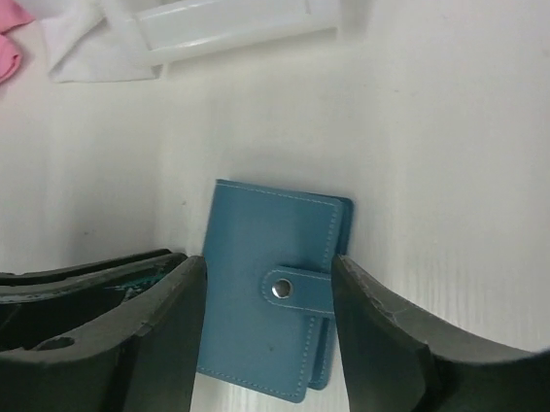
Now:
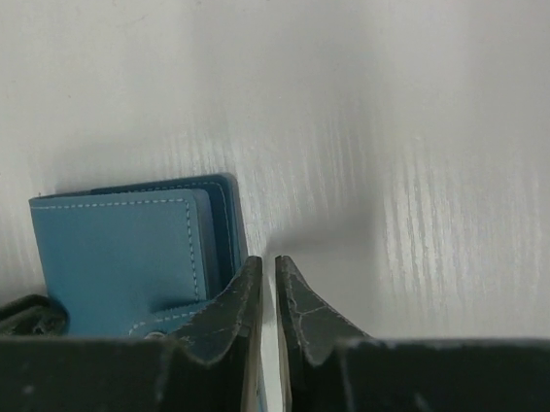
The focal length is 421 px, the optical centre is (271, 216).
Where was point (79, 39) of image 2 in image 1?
[265, 125]
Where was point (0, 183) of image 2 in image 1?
[184, 208]
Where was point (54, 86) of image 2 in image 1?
[241, 151]
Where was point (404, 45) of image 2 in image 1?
[484, 162]
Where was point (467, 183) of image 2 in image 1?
[520, 257]
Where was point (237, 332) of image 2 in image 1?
on the gripper
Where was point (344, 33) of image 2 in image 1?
[444, 149]
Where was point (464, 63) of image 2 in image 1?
[523, 179]
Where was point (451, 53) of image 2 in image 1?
[514, 171]
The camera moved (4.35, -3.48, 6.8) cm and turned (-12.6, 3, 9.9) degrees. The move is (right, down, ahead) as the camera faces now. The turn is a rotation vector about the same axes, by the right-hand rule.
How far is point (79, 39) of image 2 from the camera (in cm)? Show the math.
In image 1: (265, 125)
Lens distortion: small
With the camera's turn undone = (265, 125) rotated by (12.6, -3, -9.9) degrees = (216, 26)
Shift in x = 216 − 79 = 137 px
Pixels from centre = 216 − 271 = -55 px
Depth = (focal length × move right − pixels from centre × move ahead) ÷ shift = (421 × 4.35 − (-55) × 6.8) ÷ 137 = (1831.35 − (-374)) ÷ 137 = 2205.35 ÷ 137 = 16.1 cm
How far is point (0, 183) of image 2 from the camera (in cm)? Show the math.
In image 1: (184, 208)
Lens distortion: small
With the camera's turn undone = (184, 208) rotated by (12.6, -3, -9.9) degrees = (150, 131)
Shift in x = 150 − 0 = 150 px
Pixels from centre = 150 − 271 = -121 px
Depth = (focal length × move right − pixels from centre × move ahead) ÷ shift = (421 × 4.35 − (-121) × 6.8) ÷ 150 = (1831.35 − (-822.8)) ÷ 150 = 2654.15 ÷ 150 = 17.7 cm
